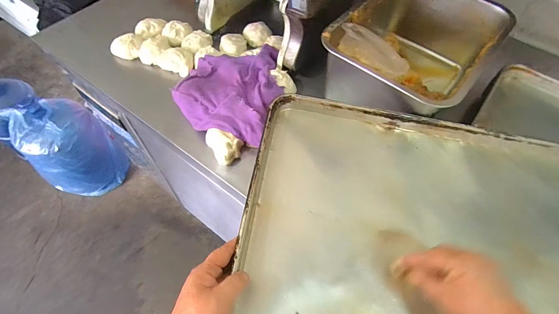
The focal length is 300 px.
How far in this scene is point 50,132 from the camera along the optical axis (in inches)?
43.58

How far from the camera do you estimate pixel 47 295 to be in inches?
46.73

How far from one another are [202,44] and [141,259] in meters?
0.915

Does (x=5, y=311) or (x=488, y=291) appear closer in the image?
(x=488, y=291)

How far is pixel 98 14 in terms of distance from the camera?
0.822 m

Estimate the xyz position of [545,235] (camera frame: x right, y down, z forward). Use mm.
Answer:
(422, 124, 478)

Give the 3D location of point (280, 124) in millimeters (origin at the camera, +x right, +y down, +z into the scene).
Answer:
(1, -56, 512)

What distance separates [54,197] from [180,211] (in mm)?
577

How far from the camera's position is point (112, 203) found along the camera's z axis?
137.0 cm

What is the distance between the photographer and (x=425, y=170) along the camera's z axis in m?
0.518

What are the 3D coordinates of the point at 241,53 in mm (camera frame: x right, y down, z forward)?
(-91, -247, 717)

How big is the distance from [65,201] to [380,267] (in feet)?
4.918

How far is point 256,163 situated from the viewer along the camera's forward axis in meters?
0.437

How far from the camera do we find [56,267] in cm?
122.8

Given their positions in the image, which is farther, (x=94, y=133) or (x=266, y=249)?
(x=94, y=133)

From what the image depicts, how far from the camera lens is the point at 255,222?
417mm

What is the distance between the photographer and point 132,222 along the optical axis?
4.275 feet

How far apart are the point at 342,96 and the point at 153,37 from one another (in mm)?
473

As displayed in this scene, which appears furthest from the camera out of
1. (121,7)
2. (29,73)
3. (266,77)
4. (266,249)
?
(29,73)

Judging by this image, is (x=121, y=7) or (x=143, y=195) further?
(x=143, y=195)

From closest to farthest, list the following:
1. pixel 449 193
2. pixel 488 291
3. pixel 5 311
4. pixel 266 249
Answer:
1. pixel 488 291
2. pixel 266 249
3. pixel 449 193
4. pixel 5 311

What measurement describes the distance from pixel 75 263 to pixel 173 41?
1.043 metres

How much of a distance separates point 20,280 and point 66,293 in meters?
0.192
